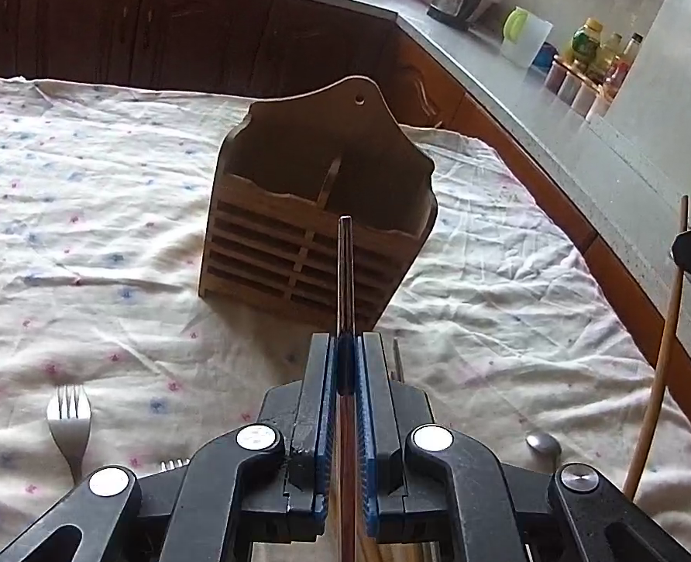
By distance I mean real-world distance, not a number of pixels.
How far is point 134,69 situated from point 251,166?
109.1 centimetres

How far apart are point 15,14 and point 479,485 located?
1.420 metres

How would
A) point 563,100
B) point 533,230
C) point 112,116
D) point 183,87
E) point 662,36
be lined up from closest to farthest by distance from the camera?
point 112,116, point 533,230, point 662,36, point 563,100, point 183,87

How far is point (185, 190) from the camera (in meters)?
0.449

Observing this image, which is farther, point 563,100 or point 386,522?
point 563,100

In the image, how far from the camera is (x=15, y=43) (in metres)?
0.960

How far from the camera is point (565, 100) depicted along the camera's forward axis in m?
1.098

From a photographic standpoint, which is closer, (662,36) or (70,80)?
(662,36)

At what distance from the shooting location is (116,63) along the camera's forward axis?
111.6 cm

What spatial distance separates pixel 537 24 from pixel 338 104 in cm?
117.5

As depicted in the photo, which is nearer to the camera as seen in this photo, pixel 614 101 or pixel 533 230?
pixel 533 230

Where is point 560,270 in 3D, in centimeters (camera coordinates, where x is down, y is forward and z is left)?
(-0.9, 57.3, -27.6)

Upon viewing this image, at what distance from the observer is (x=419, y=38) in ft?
3.667

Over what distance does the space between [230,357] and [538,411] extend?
271mm

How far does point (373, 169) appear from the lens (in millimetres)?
349

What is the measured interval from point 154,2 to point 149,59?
0.169 m

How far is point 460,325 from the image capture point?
17.70 inches

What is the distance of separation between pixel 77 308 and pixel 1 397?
0.095m

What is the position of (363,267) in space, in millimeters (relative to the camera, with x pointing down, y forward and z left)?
(-9, 338, -13)

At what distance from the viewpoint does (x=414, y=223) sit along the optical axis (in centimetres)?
33.6

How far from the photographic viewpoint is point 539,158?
0.760 meters

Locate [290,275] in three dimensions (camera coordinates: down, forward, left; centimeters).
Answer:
(-0.4, 34.9, 4.0)

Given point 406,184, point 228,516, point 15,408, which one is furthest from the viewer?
point 406,184
